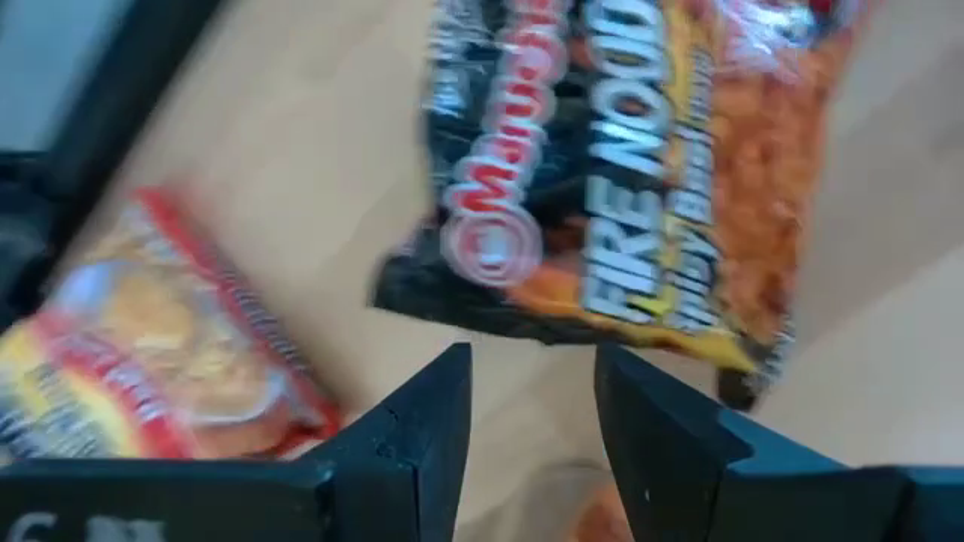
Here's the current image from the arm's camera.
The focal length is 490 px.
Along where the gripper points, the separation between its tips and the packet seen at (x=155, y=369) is three inches.
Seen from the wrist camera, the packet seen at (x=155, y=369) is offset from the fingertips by five inches to the left.
